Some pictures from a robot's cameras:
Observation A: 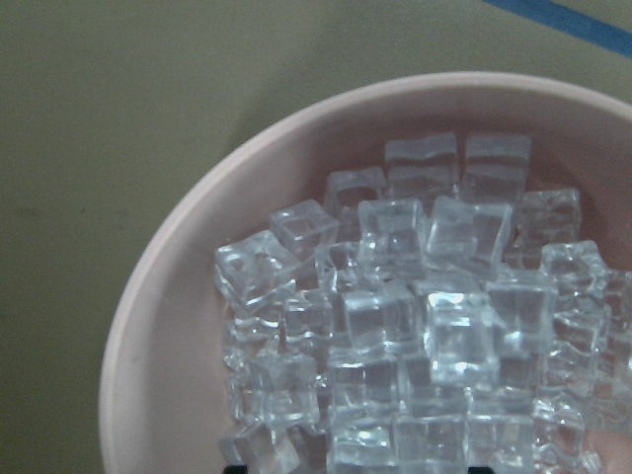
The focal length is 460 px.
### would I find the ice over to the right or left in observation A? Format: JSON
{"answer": "right"}

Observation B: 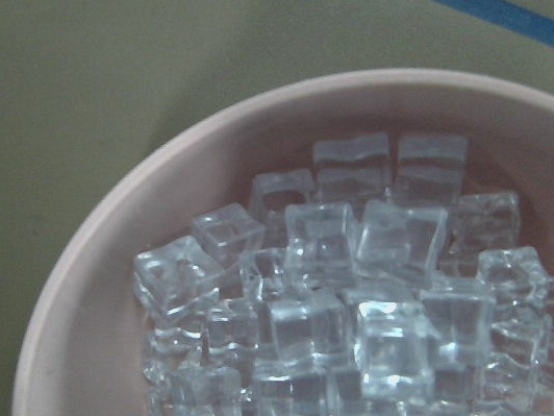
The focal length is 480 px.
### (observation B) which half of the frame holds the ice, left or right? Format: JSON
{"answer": "right"}

